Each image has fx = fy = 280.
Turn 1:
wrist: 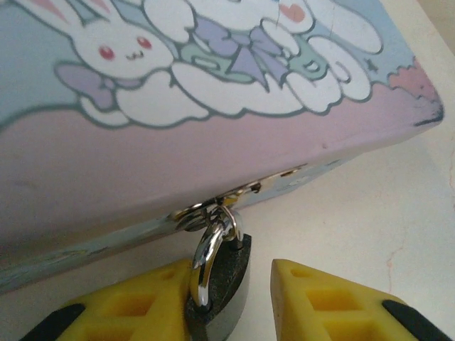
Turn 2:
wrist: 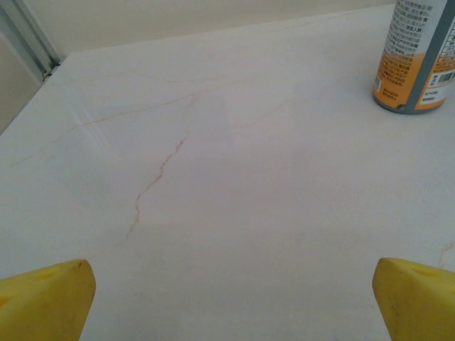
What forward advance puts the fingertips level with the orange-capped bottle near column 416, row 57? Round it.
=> approximately 13 centimetres
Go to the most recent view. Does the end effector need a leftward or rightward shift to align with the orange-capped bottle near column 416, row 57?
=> right
